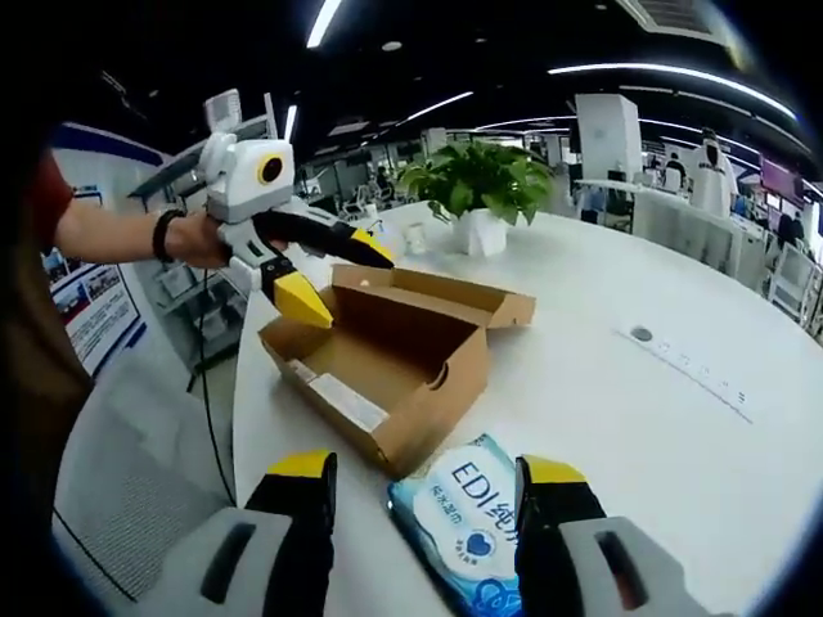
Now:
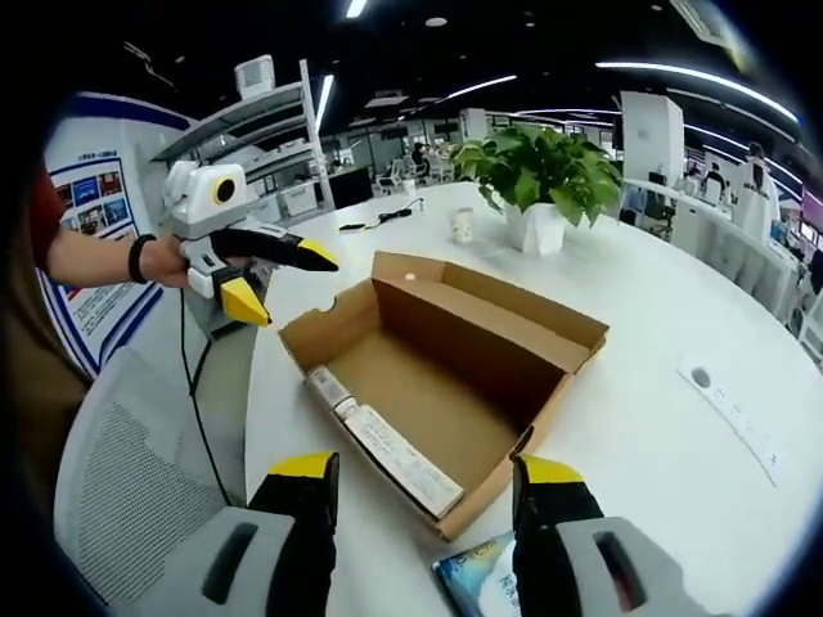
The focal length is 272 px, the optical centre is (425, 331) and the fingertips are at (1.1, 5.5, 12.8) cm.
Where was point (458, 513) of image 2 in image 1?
[388, 429]
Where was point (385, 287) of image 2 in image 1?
[343, 290]
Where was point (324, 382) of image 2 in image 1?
[298, 369]
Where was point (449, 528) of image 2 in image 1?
[385, 448]
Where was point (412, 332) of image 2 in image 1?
[370, 329]
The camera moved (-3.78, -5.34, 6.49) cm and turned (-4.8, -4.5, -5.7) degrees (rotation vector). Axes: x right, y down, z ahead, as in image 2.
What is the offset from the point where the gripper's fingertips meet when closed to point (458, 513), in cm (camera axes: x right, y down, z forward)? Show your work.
Match in image 1: (388, 429)
Lens distortion: too large to triangulate
Depth ≈ 13.5 cm
Right of the camera ≈ 2.0 cm
Down from the camera ≈ 10.9 cm
From the fingertips = (right, down, depth) - fingertips = (2.0, 10.9, 13.5) - (1.1, 5.5, 12.8) = (0.9, 5.4, 0.7) cm
If I closed now, would that point be between the fingertips? no
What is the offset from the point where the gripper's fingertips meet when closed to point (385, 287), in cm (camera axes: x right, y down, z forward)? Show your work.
Match in image 1: (343, 290)
Lens distortion: small
With the camera's turn undone = (343, 290) rotated by (4.8, 4.5, 5.7) degrees = (370, 260)
Disparity in y = 260 - 287 = -27 px
Pixels from centre = 260 - 331 = -71 px
Depth = (focal length * move down - pixels from centre * move ahead) / disparity = (272 * (-5.34) - (-71) * 6.49) / (-27) = (-1452.48 - (-460.79)) / (-27) = -991.69 / (-27) = 36.7 cm
Right of the camera ≈ -5.5 cm
Down from the camera ≈ -6.1 cm
From the fingertips = (right, down, depth) - fingertips = (-5.5, -6.1, 36.7) - (1.1, 5.5, 12.8) = (-6.6, -11.6, 23.9) cm
If I closed now, would that point be between the fingertips? no
